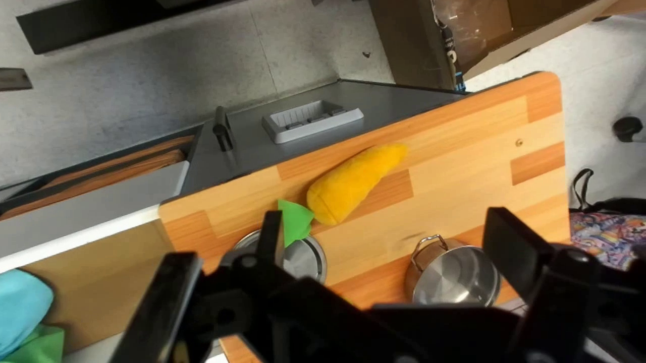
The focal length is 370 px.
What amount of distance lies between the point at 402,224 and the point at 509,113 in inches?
5.97

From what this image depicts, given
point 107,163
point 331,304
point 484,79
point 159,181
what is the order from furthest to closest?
point 484,79 > point 107,163 > point 159,181 > point 331,304

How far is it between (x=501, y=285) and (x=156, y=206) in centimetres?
36.3

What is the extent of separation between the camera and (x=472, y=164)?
37.0 cm

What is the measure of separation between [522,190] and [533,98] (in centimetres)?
9.5

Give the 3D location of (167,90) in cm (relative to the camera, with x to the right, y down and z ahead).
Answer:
(-35.8, -21.2, 85.1)

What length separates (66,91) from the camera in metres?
0.806

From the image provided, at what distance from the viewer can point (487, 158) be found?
372mm

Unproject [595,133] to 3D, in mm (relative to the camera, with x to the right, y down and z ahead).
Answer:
(830, -149, 1132)

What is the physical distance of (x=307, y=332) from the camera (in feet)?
0.285

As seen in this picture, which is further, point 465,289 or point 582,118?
point 582,118

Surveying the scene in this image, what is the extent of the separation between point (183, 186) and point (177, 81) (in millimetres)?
567

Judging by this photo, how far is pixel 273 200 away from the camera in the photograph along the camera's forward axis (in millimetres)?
333

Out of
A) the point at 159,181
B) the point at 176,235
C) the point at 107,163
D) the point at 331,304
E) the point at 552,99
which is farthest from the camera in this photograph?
the point at 107,163

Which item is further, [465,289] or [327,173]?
[465,289]

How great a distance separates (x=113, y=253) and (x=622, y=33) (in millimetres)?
1357

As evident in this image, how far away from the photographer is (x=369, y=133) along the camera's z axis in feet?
1.111

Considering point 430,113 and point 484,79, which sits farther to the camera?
point 484,79

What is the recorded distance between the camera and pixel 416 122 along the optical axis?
1.132 ft

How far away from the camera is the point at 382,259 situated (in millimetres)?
377

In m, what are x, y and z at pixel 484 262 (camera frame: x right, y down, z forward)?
(0.169, 0.085, 0.391)

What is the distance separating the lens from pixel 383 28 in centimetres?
86.2

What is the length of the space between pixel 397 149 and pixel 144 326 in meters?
0.280
